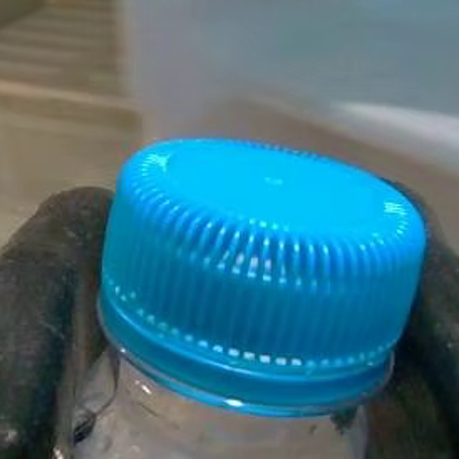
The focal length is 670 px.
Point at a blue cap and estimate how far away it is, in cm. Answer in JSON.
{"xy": [263, 265], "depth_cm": 5.9}
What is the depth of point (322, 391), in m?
0.063
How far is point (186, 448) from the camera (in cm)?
6.9
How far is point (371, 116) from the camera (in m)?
0.168
